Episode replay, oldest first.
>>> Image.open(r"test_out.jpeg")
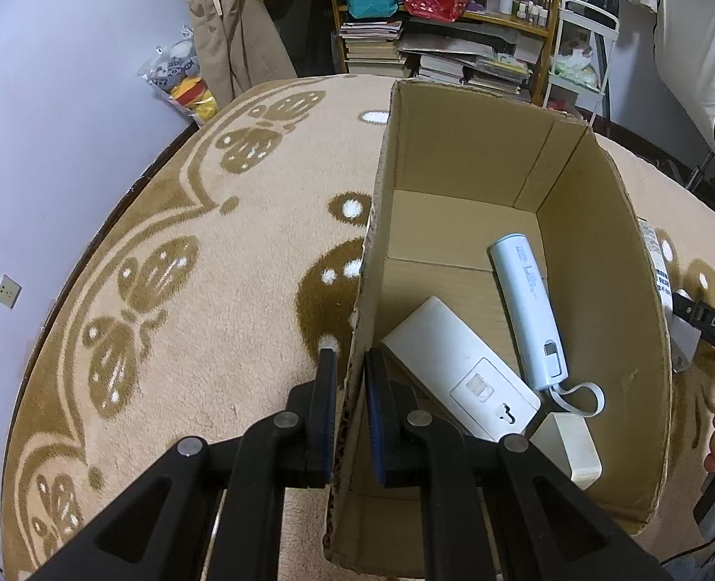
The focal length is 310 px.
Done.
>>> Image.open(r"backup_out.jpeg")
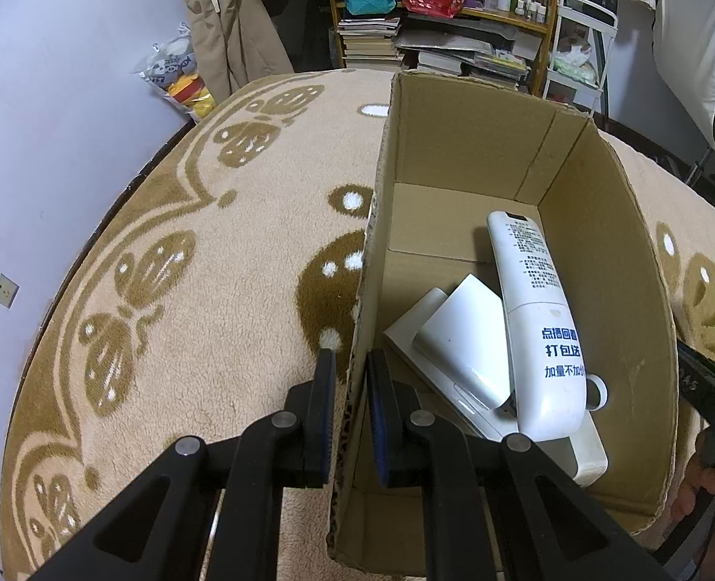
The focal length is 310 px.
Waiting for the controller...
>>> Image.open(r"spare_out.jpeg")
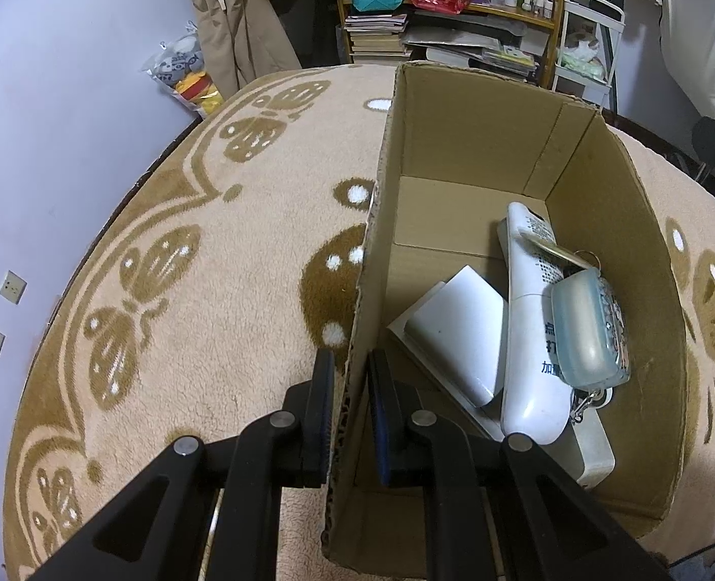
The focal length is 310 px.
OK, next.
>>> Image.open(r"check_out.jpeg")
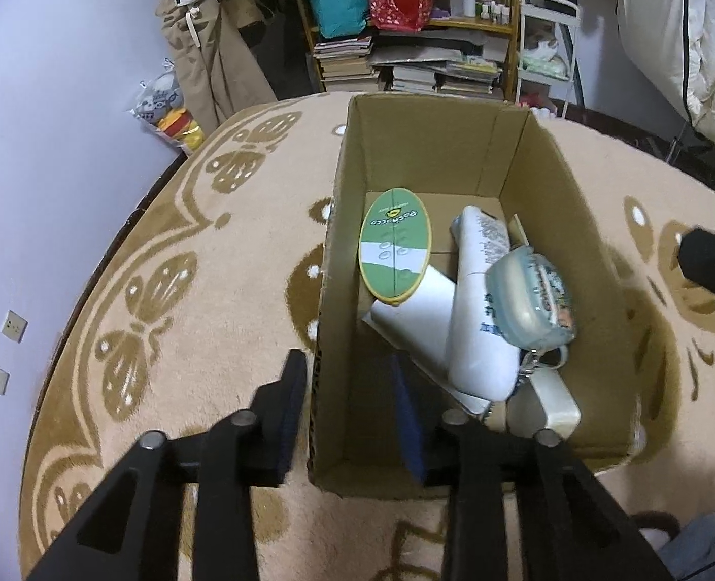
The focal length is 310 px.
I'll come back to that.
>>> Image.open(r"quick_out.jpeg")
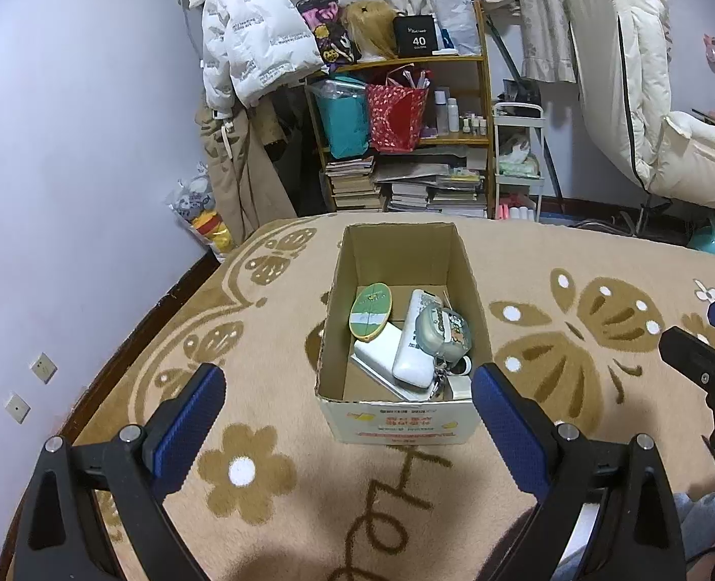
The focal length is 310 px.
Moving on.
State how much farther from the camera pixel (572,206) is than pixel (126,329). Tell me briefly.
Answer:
0.251 m behind.
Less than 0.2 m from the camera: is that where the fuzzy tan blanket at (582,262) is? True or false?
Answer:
False
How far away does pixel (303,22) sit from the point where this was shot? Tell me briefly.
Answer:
About 0.705 m from the camera.
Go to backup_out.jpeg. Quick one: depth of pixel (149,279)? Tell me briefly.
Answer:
I'd estimate 0.253 m.
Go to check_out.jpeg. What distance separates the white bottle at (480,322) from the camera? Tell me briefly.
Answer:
0.157 m.
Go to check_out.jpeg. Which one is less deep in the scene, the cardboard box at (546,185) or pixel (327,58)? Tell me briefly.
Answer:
The cardboard box at (546,185) is closer.
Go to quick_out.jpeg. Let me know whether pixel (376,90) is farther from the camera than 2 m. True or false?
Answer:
False
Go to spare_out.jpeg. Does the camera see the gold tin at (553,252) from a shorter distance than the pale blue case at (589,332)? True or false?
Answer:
False
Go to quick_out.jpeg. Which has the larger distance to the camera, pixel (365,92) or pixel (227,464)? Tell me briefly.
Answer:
Pixel (365,92) is more distant.
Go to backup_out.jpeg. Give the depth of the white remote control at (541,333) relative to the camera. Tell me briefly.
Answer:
I'd estimate 0.135 m.
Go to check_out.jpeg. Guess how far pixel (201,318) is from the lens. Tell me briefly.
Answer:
The depth is 0.263 m.
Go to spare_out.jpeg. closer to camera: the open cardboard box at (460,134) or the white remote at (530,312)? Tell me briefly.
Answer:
Going with the white remote.
